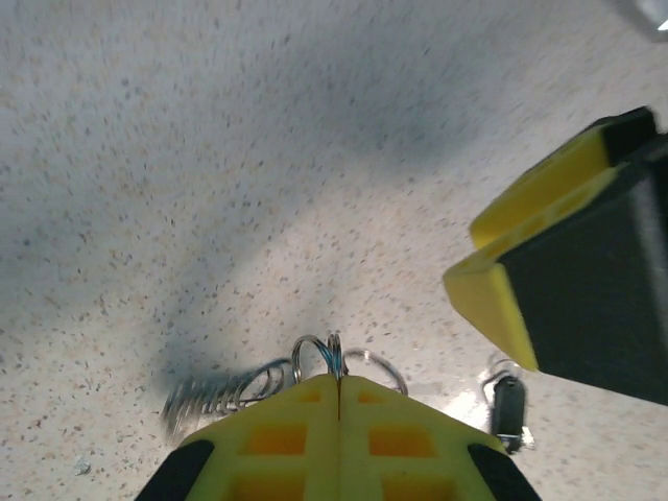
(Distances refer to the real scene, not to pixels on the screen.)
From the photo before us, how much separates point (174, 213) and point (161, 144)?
44mm

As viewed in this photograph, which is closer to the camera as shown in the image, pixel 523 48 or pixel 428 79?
pixel 428 79

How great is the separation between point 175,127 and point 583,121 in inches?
11.96

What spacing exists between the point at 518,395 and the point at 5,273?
31.2cm

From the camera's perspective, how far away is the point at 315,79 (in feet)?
0.902

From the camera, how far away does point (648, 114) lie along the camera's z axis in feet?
0.454

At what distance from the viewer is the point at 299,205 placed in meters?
0.258

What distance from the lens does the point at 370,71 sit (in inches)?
11.21

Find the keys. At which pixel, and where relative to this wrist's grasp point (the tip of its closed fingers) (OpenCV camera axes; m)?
(508, 405), offset (0.112, 0.066, 0.168)

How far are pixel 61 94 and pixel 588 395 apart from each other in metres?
0.391

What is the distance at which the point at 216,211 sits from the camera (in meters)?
0.247

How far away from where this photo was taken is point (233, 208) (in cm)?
24.9

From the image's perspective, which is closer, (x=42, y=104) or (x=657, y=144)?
(x=657, y=144)

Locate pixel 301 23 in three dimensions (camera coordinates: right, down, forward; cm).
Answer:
(-2.3, -15.7, 28.0)

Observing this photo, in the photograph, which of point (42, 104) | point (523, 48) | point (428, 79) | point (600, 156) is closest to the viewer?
point (600, 156)

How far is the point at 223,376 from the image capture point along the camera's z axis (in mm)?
232

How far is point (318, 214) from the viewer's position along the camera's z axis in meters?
0.260

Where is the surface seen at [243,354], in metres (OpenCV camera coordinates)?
(-0.053, 0.061, 0.236)
